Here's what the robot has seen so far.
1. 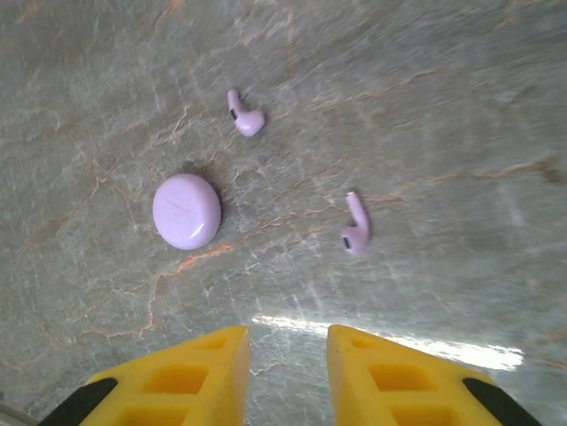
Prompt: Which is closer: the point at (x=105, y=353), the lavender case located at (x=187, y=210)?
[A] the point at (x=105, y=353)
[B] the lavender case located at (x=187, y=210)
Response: B

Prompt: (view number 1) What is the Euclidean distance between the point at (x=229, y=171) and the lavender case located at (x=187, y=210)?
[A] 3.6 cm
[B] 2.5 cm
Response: A

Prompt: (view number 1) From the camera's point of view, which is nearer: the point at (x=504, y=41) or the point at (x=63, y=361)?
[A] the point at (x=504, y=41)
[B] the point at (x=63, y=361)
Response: A

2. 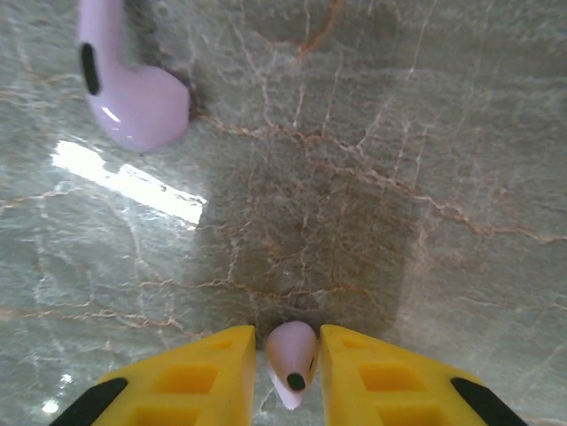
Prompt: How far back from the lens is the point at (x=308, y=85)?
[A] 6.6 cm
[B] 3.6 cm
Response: A

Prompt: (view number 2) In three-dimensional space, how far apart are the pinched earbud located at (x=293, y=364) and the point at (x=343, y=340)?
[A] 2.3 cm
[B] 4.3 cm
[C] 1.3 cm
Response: C

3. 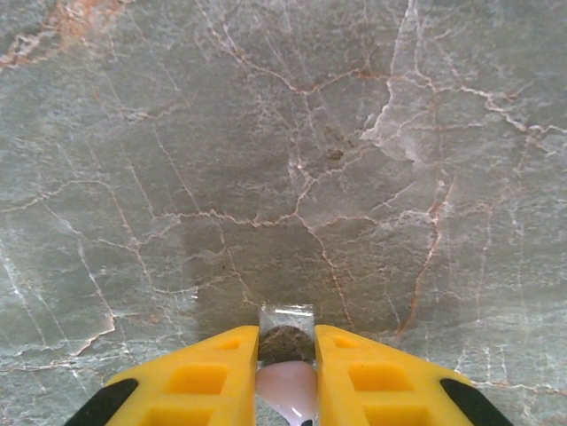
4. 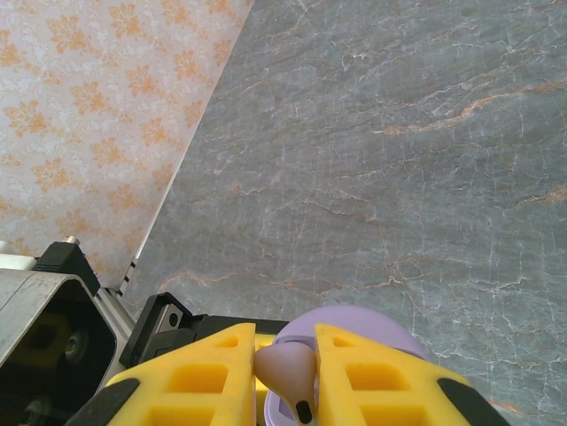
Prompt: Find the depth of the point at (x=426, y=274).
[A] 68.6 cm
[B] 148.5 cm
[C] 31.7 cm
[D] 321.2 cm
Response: C

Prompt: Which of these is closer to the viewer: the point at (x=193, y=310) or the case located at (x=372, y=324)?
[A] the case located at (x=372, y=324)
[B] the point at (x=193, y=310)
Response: A

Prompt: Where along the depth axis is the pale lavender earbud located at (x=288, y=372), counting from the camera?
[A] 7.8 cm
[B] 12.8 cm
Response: A

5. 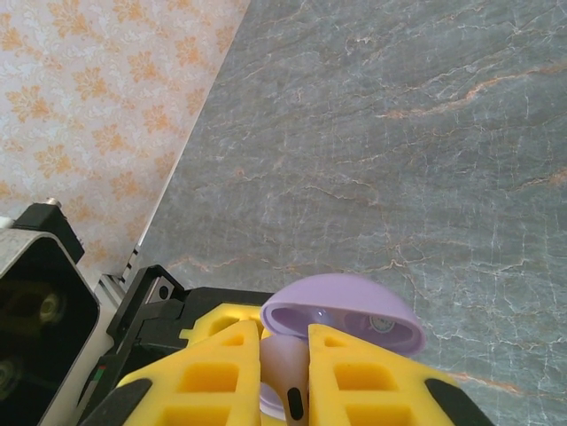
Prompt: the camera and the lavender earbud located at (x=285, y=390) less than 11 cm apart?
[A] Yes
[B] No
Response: A

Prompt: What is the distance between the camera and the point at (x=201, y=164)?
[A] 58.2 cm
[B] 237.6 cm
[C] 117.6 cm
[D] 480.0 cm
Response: A

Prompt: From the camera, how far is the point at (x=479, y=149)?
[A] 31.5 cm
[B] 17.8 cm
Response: A

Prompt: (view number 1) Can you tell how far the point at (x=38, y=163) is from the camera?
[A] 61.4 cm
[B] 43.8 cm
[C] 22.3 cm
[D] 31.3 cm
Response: D

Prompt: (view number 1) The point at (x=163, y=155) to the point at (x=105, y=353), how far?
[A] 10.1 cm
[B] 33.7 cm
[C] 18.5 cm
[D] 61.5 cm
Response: C

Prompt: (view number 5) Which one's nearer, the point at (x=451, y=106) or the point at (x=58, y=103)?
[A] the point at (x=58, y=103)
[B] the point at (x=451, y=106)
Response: B

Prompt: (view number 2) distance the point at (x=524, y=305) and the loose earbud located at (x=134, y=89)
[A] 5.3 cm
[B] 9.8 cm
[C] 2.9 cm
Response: B

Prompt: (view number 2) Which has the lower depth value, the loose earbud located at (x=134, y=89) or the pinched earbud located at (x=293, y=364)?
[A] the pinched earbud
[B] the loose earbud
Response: B

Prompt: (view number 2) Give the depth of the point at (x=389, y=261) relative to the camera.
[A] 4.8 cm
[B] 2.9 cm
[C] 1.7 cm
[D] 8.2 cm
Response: D

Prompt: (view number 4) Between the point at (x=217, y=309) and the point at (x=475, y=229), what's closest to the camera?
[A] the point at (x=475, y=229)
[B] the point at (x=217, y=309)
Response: A

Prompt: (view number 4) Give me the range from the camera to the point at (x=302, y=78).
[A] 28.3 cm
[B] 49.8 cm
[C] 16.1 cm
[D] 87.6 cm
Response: B

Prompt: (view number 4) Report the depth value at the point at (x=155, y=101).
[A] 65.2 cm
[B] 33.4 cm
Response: A

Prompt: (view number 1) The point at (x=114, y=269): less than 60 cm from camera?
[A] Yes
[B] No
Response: A

